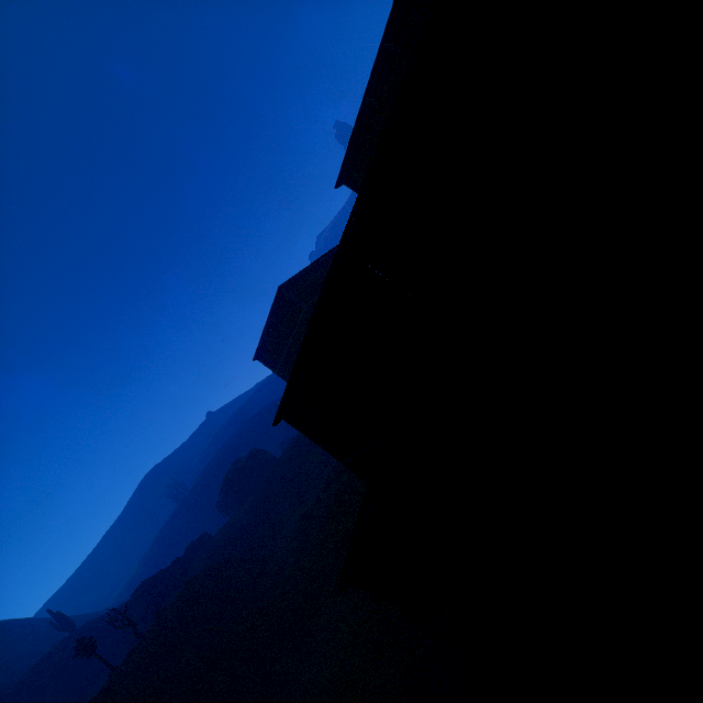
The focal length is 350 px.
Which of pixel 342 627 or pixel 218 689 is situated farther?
pixel 218 689

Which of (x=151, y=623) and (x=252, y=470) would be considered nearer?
(x=151, y=623)

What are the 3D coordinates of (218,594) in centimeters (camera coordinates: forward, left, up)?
(2491, 946, -1724)

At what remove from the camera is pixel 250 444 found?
7375cm

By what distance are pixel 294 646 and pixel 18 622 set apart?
69017 millimetres

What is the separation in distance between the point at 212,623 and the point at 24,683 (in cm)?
3149

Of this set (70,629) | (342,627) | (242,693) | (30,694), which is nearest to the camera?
(342,627)

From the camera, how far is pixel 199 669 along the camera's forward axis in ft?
61.4

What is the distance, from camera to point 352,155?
1254cm

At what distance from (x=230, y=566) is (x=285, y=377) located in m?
16.3

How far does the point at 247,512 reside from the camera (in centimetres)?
4178

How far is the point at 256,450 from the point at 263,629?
116ft

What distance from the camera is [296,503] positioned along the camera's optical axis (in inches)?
1517

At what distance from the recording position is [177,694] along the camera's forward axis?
56.7ft

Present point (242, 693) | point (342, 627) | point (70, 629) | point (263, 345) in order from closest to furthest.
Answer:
point (342, 627), point (242, 693), point (263, 345), point (70, 629)

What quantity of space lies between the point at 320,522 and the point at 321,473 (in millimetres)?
16032

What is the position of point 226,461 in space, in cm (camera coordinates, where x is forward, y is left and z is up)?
(7294, 2587, -2291)

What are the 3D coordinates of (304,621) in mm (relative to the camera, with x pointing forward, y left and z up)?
(18297, 2430, -14037)

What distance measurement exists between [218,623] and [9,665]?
4725 cm

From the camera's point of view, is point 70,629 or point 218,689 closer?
point 218,689

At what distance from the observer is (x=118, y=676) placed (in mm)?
21141

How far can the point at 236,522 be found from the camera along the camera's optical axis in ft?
136

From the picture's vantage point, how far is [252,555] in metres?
33.0
